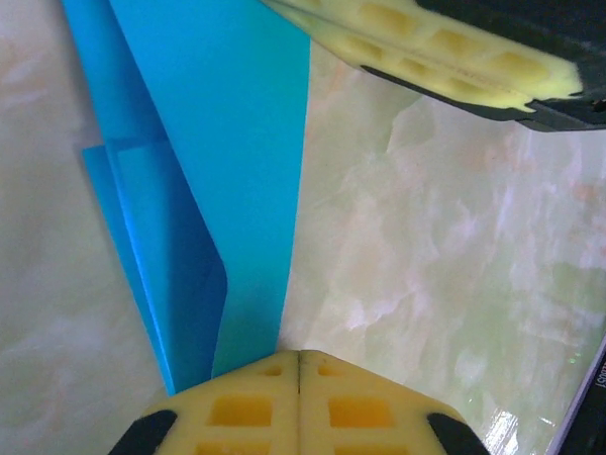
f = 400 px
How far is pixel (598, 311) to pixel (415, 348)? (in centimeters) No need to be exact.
22 centimetres.
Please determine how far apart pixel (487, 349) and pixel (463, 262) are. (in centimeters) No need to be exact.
5 centimetres.
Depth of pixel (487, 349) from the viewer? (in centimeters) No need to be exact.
17 centimetres.
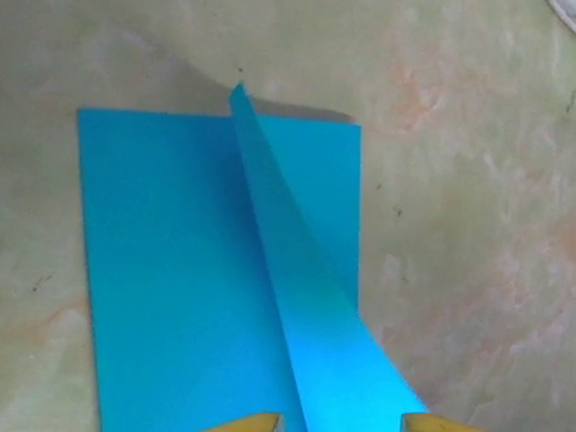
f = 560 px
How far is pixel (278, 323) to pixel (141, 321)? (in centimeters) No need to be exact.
5 centimetres.
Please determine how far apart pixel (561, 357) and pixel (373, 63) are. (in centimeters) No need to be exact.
25 centimetres.
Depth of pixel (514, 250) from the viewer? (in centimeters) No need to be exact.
29 centimetres.
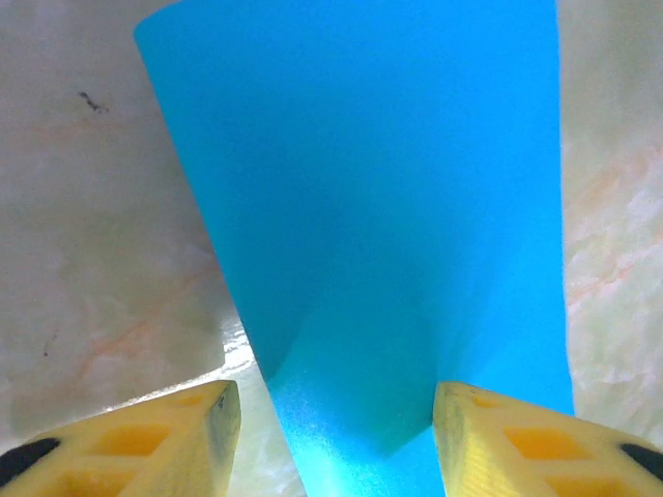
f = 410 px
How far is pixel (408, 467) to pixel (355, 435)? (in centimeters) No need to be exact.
2 centimetres.
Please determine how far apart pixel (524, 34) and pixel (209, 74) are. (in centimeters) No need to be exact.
6 centimetres.
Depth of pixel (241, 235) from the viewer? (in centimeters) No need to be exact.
7 centimetres.
